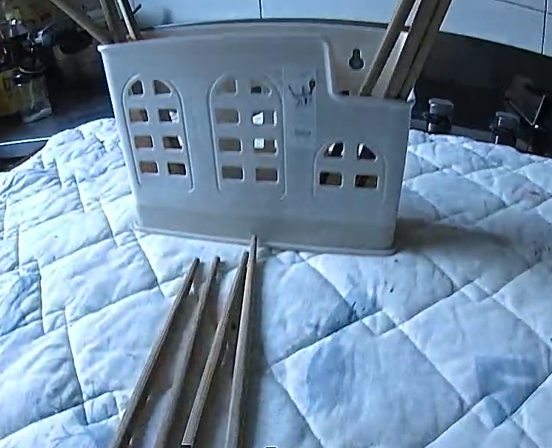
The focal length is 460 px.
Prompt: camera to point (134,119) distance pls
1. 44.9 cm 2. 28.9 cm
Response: 2

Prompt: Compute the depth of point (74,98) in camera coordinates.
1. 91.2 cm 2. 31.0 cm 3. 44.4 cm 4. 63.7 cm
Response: 1

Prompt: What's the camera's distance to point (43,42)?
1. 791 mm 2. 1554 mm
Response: 1

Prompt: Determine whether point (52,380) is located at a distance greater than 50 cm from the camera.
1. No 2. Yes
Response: 1

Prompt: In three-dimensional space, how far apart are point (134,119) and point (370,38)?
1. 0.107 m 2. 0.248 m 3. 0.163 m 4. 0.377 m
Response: 3

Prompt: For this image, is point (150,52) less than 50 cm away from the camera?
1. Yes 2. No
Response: 1

